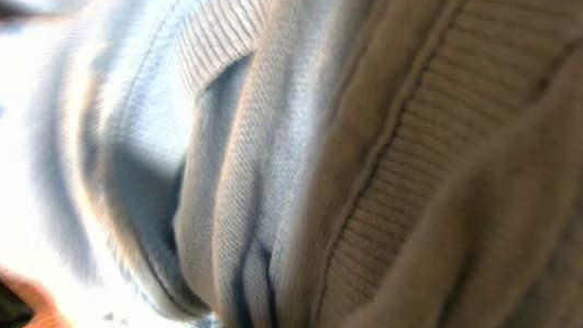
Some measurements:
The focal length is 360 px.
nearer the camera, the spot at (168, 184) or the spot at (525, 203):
spot at (525, 203)
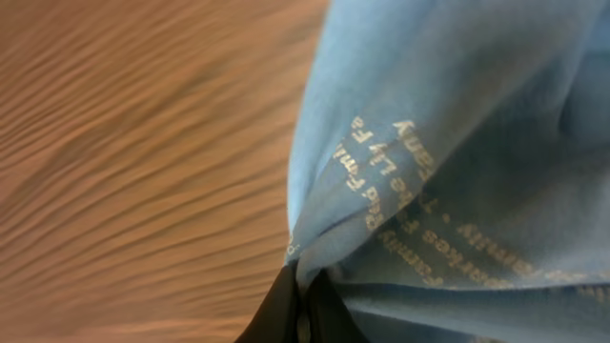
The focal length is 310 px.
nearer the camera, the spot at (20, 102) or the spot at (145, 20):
spot at (145, 20)
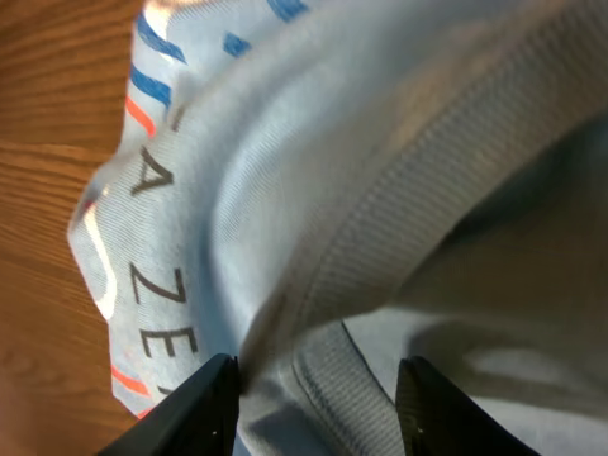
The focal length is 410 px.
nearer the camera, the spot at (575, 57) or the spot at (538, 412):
spot at (575, 57)
